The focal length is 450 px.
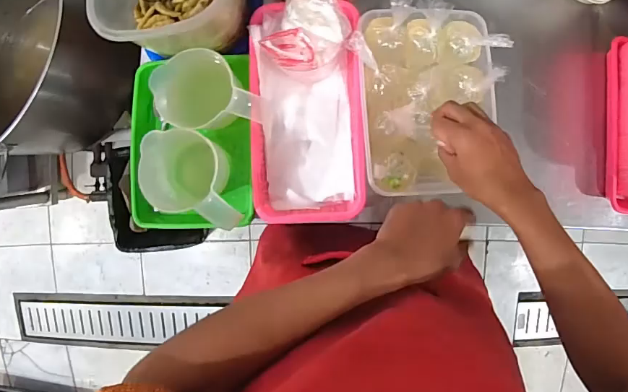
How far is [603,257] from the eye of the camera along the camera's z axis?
4.757 feet

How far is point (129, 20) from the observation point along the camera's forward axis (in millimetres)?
509

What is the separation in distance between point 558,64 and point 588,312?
0.420 meters

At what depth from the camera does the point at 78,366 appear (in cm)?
157.9

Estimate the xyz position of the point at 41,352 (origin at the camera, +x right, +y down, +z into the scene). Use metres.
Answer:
(-1.239, 0.623, 1.614)

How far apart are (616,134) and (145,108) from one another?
0.678m

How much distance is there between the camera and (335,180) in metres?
0.590

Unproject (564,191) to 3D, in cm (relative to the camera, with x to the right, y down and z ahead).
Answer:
(37.8, -2.0, 60.0)

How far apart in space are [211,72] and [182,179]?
0.152m

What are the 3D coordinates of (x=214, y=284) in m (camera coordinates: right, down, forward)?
(-0.357, 0.306, 1.540)

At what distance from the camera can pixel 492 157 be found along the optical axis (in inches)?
16.97

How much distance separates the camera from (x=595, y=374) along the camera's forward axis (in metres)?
0.343

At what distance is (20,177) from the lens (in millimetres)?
1311

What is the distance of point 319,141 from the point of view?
23.13 inches

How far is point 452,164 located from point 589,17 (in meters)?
0.414

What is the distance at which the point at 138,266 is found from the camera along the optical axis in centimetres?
153.2
